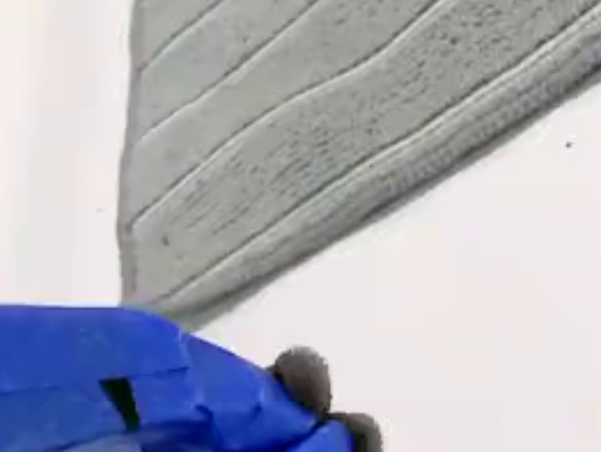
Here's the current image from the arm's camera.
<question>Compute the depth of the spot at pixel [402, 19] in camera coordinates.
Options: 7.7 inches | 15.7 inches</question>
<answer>7.7 inches</answer>
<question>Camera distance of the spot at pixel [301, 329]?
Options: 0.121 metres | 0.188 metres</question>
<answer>0.188 metres</answer>
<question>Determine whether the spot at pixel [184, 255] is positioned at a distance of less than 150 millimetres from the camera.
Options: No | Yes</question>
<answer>No</answer>
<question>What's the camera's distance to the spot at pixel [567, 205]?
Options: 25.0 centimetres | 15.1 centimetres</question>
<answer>15.1 centimetres</answer>
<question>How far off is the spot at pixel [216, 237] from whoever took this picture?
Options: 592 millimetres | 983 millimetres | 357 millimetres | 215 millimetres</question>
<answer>215 millimetres</answer>
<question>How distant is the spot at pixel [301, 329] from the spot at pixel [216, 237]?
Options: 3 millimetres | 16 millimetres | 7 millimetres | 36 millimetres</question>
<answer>36 millimetres</answer>
